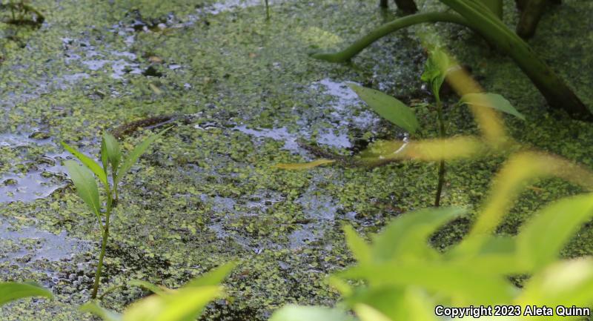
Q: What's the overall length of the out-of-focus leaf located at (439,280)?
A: 0.107m
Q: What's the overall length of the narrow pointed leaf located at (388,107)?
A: 0.113m
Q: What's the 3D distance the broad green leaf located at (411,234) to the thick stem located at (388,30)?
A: 1.171m
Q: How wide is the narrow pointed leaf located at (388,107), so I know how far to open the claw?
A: 0.030m
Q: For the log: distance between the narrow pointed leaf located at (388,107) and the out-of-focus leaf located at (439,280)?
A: 0.846m
